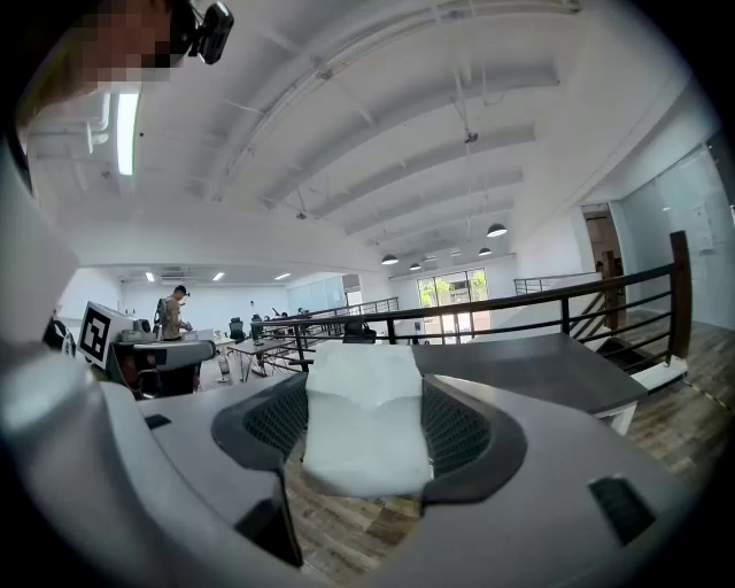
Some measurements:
Report the depth value at point <331, 255>. In m, please. Roughly is fine.
4.1 meters.
Not the pixel distance, the real one: how far is point <494, 177> from point <311, 237>, in m? Roughly is fine.
4.0 meters.
Which has more distance from the camera: point <311, 237> or point <494, 177>?
Point <311, 237>.
So how far away from us is point <356, 190> in this picture, in m? Roughly is fine.
2.9 meters.
Estimate how far from the lens point <373, 203> is. In m, please. Roughly is fine.
3.4 meters.
How much is the distance from point <331, 255> to point <373, 203>, in m? Roughly is fine.
1.6 meters.
